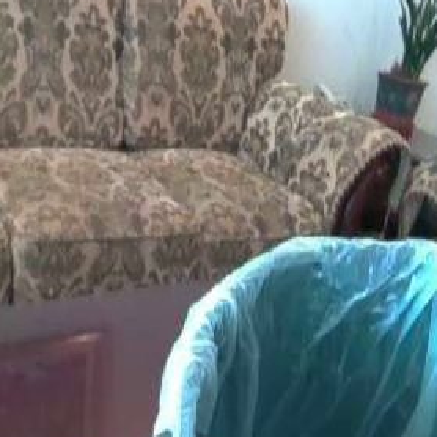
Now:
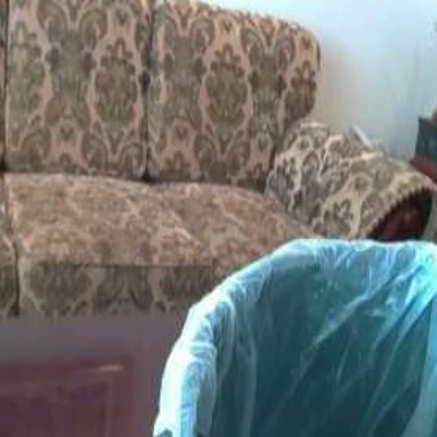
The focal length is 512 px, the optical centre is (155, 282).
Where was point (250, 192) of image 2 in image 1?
[226, 155]
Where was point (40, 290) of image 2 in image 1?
[35, 269]
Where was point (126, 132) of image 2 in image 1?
[102, 101]
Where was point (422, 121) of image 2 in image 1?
[381, 75]
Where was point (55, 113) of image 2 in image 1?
[31, 85]
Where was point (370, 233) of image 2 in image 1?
[345, 190]
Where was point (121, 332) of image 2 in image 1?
[130, 308]
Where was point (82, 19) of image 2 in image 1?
out of view
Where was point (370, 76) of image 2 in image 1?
[332, 32]
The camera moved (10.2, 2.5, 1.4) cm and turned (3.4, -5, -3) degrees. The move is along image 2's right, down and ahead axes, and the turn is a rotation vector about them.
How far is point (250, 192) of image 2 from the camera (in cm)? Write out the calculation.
Same point in image 1: (226, 155)
Lens distortion: small, but non-square pixels can throw off triangulation
Depth by eye ≈ 201.2 cm
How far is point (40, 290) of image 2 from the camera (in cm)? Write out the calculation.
Same point in image 1: (35, 269)
Lens distortion: small
Corrected for the turn = (35, 269) rotated by (-3.4, 5, 3) degrees = (81, 294)
Shift in x = 81 − 40 = 41 px
Pixels from centre = 81 − 155 = -74 px
Depth = (focal length × move right − pixels from centre × move ahead) ÷ shift = (512 × 10.2 − (-74) × 1.4) ÷ 41 = (5222.4 − (-103.6)) ÷ 41 = 5326 ÷ 41 = 129.9 cm
